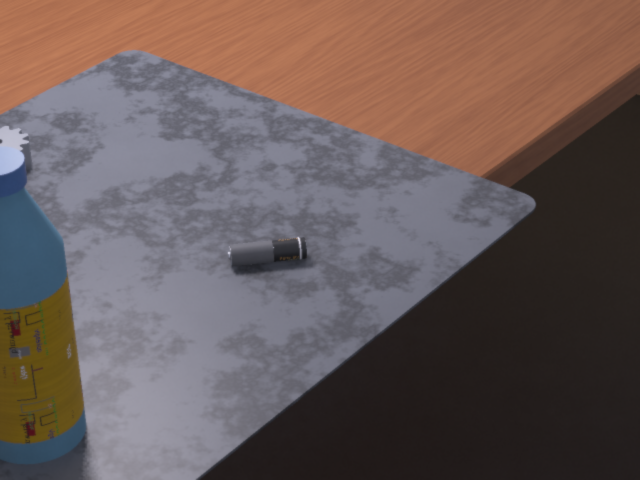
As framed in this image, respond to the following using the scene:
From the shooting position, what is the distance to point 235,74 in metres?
1.279

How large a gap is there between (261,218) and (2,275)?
0.304 metres

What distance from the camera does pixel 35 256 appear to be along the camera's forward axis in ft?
2.708

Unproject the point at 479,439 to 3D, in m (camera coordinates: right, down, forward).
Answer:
(0.182, 0.228, 1.829)

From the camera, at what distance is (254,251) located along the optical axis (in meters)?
1.041

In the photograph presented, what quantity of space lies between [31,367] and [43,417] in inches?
1.40

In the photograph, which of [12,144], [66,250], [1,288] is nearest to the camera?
[1,288]

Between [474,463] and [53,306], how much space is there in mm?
1024

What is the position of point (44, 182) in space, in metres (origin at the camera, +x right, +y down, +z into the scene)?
(-0.197, -0.041, 1.140)

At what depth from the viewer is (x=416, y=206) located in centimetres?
110.6

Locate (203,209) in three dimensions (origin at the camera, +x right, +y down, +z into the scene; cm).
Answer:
(-8.1, -2.1, 110.7)

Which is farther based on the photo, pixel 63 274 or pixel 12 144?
pixel 12 144

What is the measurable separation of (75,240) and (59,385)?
0.222m

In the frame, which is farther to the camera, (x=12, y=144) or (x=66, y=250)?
(x=12, y=144)

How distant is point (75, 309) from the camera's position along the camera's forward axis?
1011 millimetres

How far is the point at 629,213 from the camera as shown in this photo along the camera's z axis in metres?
2.222

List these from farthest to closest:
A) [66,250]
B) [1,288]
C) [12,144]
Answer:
[12,144] → [66,250] → [1,288]

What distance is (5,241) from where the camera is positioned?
81.8 centimetres

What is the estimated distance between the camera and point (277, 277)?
1.037 meters

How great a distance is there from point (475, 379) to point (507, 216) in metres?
0.849

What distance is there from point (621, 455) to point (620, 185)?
23.07 inches

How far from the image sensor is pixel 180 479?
34.51 inches

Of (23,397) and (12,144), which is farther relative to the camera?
(12,144)
